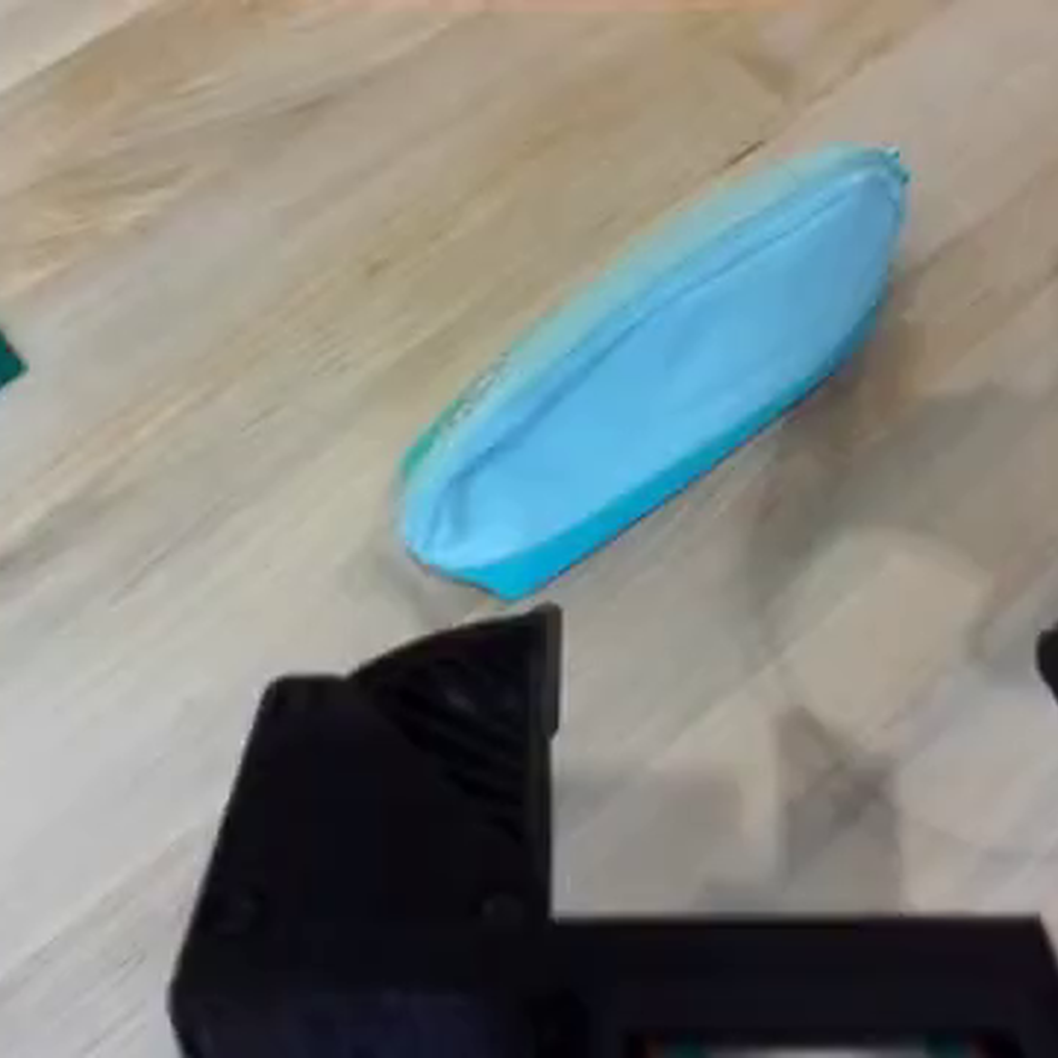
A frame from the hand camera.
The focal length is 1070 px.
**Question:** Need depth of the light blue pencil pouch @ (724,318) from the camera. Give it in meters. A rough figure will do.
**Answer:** Roughly 0.38 m from the viewpoint.

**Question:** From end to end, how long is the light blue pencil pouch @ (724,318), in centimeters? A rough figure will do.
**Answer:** 24 cm, roughly.

